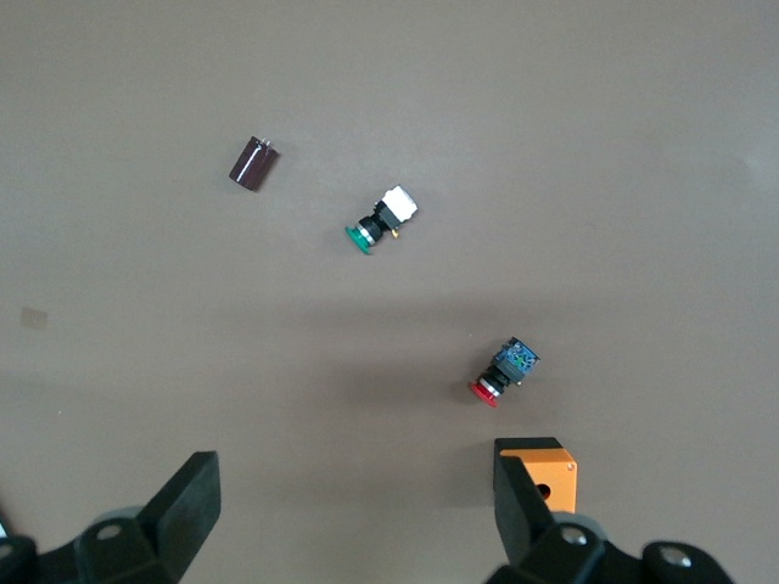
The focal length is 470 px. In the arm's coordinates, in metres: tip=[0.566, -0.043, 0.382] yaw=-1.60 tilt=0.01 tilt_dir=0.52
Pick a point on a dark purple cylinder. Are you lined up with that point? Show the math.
Dark purple cylinder: at (258, 157)
Where the gripper would land: (381, 309)
Gap right in the picture ≈ -0.127 m
Gap up in the picture ≈ 0.168 m
Picture right, in the arm's axes = (cos(yaw), sin(yaw)) = (cos(-1.60), sin(-1.60)) = (-0.029, -1.000)
Picture up, in the arm's axes = (-sin(yaw), cos(yaw)) = (1.000, -0.029)
Move = gap right × picture right + gap up × picture up = -0.127 × (-0.029, -1.000) + 0.168 × (1.000, -0.029) = (0.172, 0.122) m
New position = tip + move = (0.566, -0.043) + (0.172, 0.122) = (0.738, 0.079) m
Length of the move = √(0.172² + 0.122²) = 0.211 m
Lined up (within 0.02 m)? 0.211 ≥ 0.02, so no
